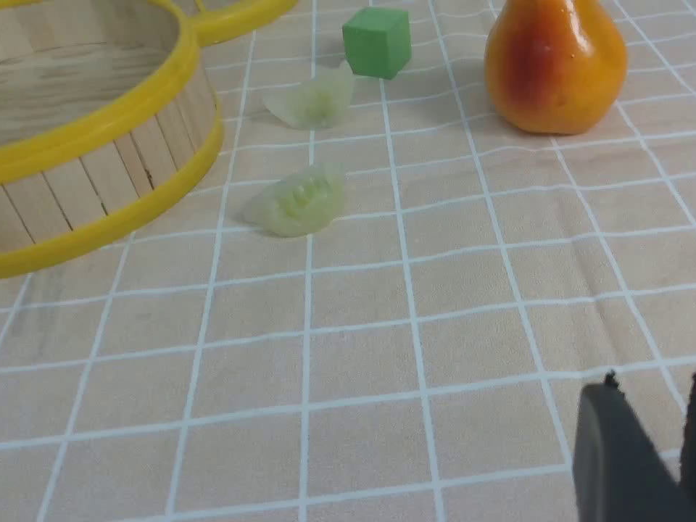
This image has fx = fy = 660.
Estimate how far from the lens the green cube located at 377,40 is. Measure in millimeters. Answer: 452
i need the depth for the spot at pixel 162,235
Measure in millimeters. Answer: 370
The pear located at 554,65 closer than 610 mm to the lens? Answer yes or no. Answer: yes
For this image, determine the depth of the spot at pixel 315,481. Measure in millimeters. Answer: 247
